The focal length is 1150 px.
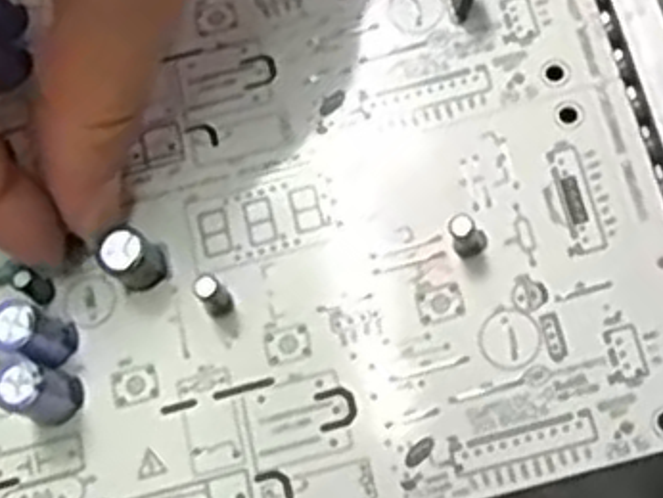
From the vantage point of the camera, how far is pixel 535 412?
0.222 meters

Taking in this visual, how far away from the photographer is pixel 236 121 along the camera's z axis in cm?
25.0

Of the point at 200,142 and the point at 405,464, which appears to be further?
the point at 200,142

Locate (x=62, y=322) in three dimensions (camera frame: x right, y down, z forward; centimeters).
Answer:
(-5.5, 1.5, 24.1)

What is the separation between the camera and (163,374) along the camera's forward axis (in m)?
0.236

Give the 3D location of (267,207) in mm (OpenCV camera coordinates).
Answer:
(-13, -9, 243)

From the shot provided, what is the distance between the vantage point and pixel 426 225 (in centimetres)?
23.7

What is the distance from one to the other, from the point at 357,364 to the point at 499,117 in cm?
6.0

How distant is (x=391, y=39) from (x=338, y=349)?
70 mm

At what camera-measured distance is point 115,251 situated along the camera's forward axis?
0.755 feet

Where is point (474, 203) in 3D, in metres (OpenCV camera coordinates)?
(0.030, -0.009, 0.236)

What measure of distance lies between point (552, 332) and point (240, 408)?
0.210 feet

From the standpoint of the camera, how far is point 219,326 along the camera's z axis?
23.8 cm

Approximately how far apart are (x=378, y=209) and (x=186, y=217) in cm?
4.1

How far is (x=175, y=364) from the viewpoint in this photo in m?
0.236

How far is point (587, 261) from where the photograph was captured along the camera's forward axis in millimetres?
229

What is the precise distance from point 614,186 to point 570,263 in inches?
0.74

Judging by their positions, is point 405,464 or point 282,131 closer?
point 405,464

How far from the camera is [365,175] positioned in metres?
0.242

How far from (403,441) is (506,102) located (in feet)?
0.245
